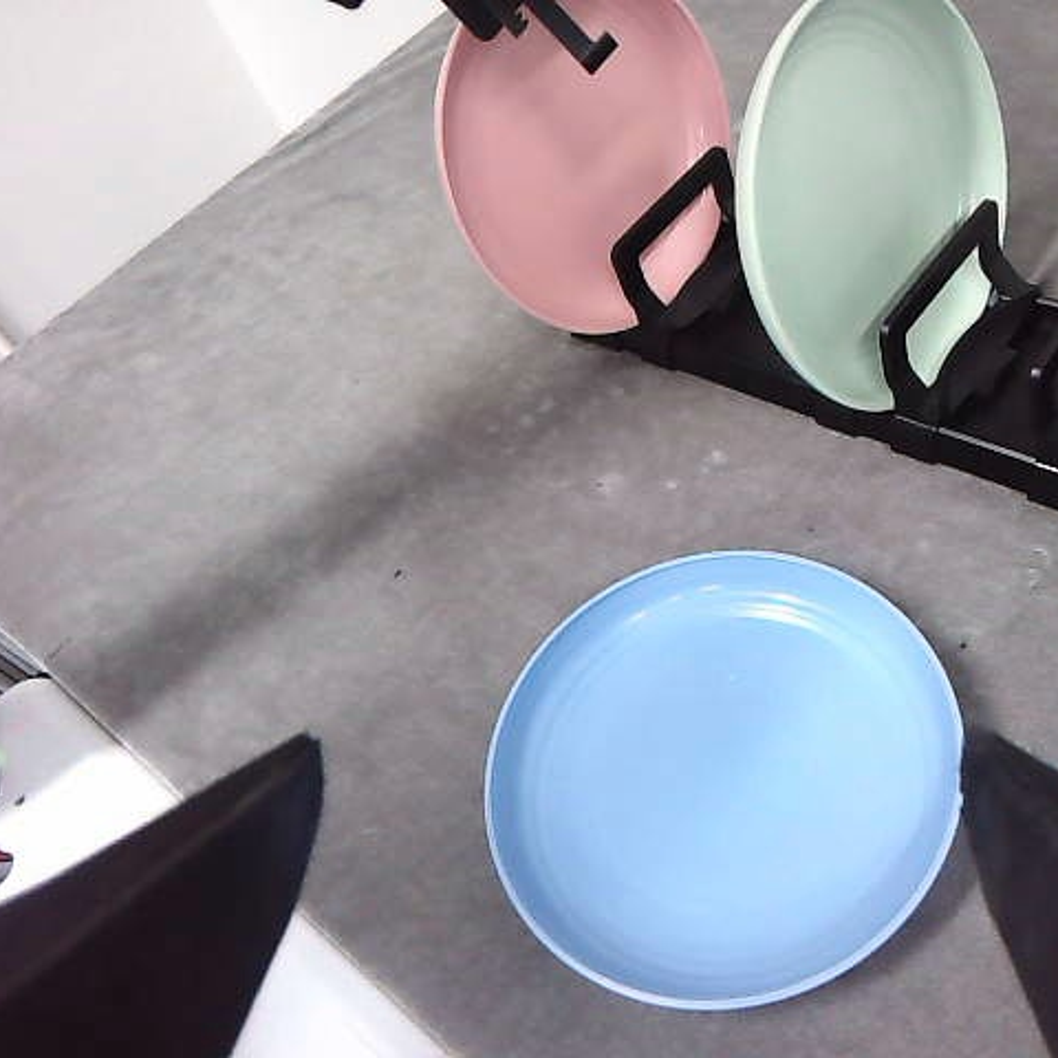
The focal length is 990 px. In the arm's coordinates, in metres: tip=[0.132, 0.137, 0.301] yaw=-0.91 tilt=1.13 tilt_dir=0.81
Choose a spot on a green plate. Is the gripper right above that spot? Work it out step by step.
Green plate: pixel (871, 133)
Spot straight below the gripper: below the picture
Gap right in the picture ≈ 0.068 m
Gap up in the picture ≈ 0.404 m
Picture right, in the arm's axes = (cos(yaw), sin(yaw)) = (cos(-0.91), sin(-0.91)) = (0.614, -0.790)
Picture up, in the arm's axes = (-sin(yaw), cos(yaw)) = (0.790, 0.614)
Move = gap right × picture right + gap up × picture up = 0.068 × (0.614, -0.790) + 0.404 × (0.790, 0.614) = (0.361, 0.194) m
Goal = tip + move = (0.132, 0.137) + (0.361, 0.194) = (0.493, 0.331) m
Length of the move = √(0.361² + 0.194²) = 0.410 m
Lined up (within 0.02 m)? 0.410 ≥ 0.02, so no
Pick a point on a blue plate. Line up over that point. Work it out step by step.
Blue plate: pixel (724, 761)
Spot straight below the gripper: below the picture
Gap right in the picture ≈ -0.049 m
Gap up in the picture ≈ 0.151 m
Picture right, in the arm's axes = (cos(yaw), sin(yaw)) = (cos(-0.91), sin(-0.91)) = (0.614, -0.790)
Picture up, in the arm's axes = (-sin(yaw), cos(yaw)) = (0.790, 0.614)
Move = gap right × picture right + gap up × picture up = -0.049 × (0.614, -0.790) + 0.151 × (0.790, 0.614) = (0.089, 0.131) m
Goal = tip + move = (0.132, 0.137) + (0.089, 0.131) = (0.221, 0.268) m
Length of the move = √(0.089² + 0.131²) = 0.158 m
Lined up before moving (within 0.02 m)? 0.158 ≥ 0.02, so no
